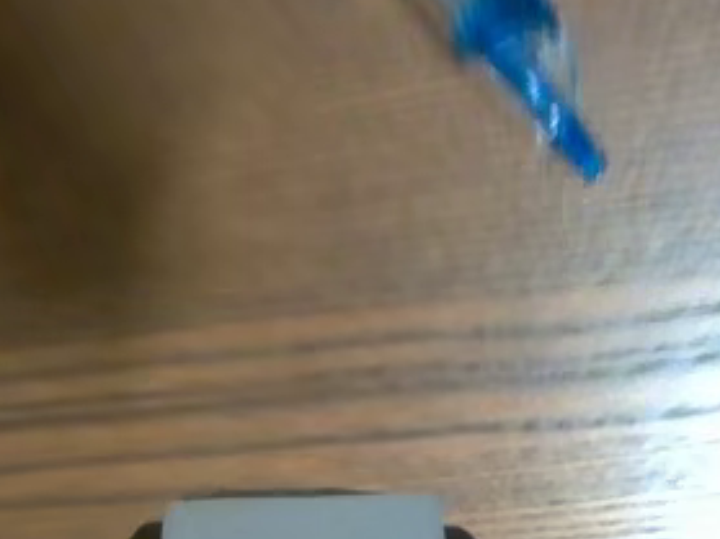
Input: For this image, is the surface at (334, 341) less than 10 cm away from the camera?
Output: No.
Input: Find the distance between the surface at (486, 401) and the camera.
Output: 16.0 cm.
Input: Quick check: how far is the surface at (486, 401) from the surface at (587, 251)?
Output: 3.4 cm.
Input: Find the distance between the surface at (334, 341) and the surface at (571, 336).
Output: 4.3 cm.
